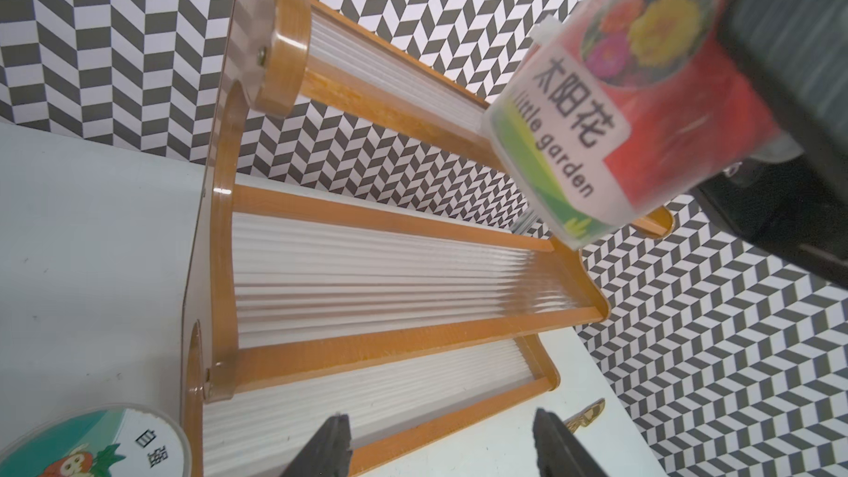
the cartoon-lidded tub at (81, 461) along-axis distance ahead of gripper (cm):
3
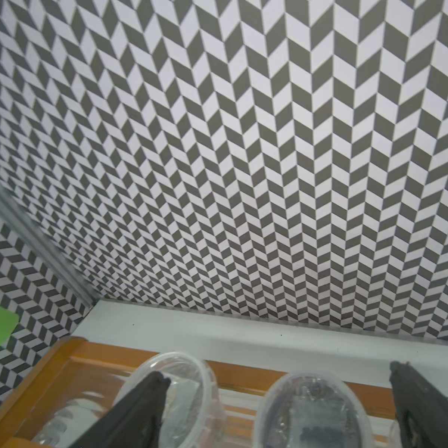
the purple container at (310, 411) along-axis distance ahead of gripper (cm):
3
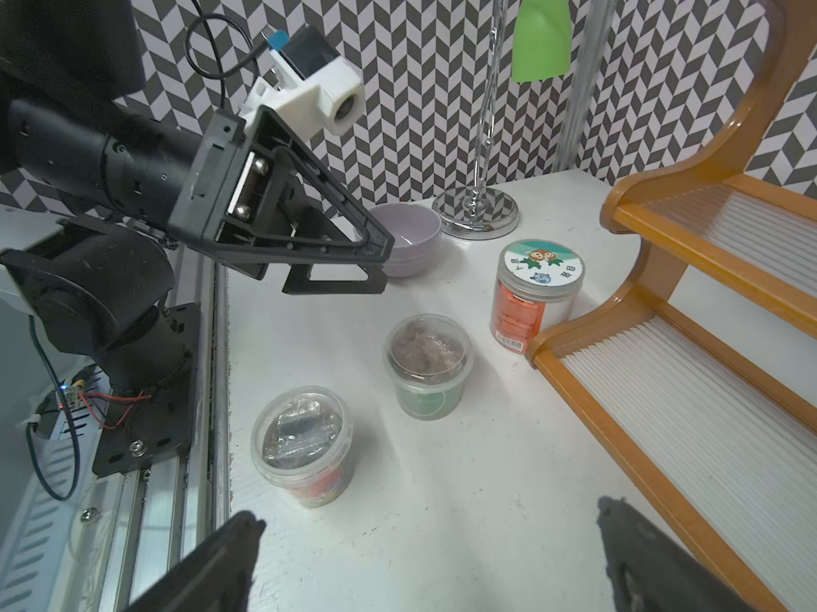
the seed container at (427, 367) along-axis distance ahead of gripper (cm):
18
